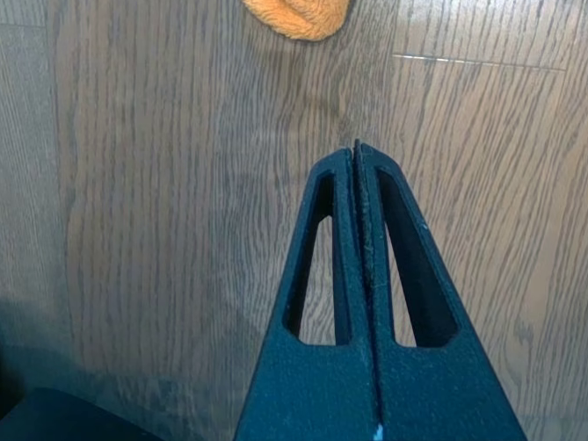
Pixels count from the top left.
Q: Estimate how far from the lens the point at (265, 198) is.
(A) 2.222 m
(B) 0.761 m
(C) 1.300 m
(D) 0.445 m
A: (D) 0.445 m
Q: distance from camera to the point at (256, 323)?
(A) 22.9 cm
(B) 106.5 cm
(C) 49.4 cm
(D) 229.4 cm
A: (C) 49.4 cm
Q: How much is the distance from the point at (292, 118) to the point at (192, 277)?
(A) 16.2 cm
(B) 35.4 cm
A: (A) 16.2 cm
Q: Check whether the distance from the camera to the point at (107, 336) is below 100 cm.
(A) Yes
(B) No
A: (A) Yes
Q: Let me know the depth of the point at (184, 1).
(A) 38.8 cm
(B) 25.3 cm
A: (A) 38.8 cm
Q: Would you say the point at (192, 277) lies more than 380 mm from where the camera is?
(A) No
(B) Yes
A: (B) Yes
